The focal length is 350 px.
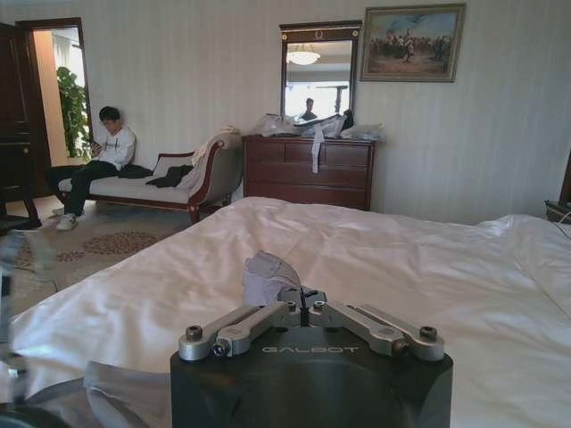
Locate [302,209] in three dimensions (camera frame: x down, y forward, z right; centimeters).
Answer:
(-2.9, 156.0, 9.7)

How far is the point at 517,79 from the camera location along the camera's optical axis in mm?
2892

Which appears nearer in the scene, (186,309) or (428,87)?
(186,309)

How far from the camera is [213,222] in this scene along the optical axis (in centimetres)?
131.8

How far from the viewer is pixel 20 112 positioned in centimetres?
420.1

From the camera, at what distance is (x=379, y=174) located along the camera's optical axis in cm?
338.8

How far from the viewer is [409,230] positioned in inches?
51.73

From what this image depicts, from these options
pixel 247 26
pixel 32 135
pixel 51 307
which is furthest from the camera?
pixel 32 135

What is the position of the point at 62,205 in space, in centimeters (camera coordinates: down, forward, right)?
(-13.0, 414.5, -260.7)

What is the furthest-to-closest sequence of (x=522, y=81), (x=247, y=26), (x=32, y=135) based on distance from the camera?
(x=32, y=135) → (x=247, y=26) → (x=522, y=81)

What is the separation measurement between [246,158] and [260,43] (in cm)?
119.6

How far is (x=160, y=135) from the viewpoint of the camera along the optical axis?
156.75 inches

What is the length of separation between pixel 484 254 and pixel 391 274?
39.4cm

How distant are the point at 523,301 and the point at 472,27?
2993 mm

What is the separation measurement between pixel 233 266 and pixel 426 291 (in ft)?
1.57

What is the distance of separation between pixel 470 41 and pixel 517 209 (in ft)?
4.98

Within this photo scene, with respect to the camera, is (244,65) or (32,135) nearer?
(244,65)

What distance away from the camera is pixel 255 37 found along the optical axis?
11.241ft

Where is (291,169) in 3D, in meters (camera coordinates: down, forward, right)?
(-0.415, 3.121, 0.091)

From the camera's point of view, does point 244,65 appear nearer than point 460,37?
No

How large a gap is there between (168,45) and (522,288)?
3921 millimetres

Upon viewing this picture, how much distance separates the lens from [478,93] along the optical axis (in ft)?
9.83

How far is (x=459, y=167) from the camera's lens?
10.413 feet
